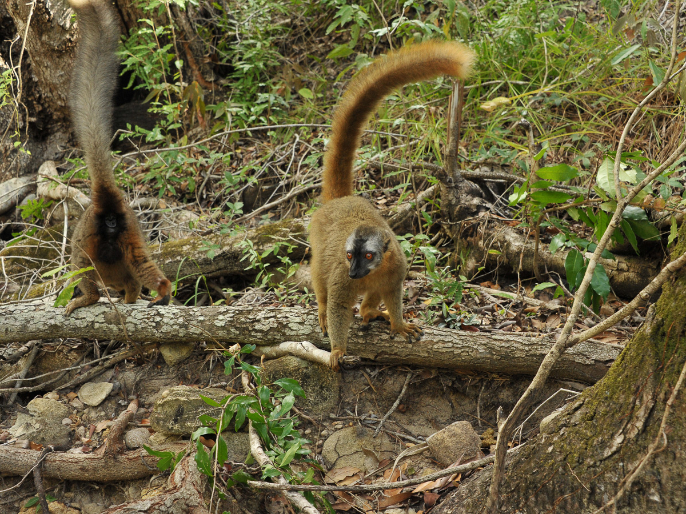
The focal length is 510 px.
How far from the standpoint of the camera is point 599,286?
310 centimetres

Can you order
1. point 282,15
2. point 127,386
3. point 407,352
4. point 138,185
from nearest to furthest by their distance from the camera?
point 407,352, point 127,386, point 138,185, point 282,15

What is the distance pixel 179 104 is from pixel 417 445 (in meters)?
5.25

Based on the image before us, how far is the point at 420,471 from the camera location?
3.12 m

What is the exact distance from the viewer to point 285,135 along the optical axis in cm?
684

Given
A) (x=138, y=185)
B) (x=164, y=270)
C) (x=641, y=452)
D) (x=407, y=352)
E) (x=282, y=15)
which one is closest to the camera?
(x=641, y=452)

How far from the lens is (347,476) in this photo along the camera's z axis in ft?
10.5

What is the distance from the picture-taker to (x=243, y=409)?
2.93 metres

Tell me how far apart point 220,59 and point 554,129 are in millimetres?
5139

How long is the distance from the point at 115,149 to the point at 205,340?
5.01 m

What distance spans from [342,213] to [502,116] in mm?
2784

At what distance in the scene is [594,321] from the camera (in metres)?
3.91

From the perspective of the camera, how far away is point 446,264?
16.7ft

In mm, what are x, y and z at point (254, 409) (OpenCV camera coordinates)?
(-543, 933, 3132)

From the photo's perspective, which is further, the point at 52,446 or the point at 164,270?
the point at 164,270

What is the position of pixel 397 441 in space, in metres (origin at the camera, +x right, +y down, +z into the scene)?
(0.36, 1.21, 3.39)

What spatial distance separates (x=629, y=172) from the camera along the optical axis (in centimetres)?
325

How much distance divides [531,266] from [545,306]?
53 centimetres

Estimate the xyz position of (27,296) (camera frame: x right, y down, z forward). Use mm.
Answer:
(-3175, 393, 5131)

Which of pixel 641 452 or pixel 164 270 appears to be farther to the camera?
pixel 164 270

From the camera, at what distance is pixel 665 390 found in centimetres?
180

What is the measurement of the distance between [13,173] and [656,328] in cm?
793

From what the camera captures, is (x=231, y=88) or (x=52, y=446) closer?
(x=52, y=446)
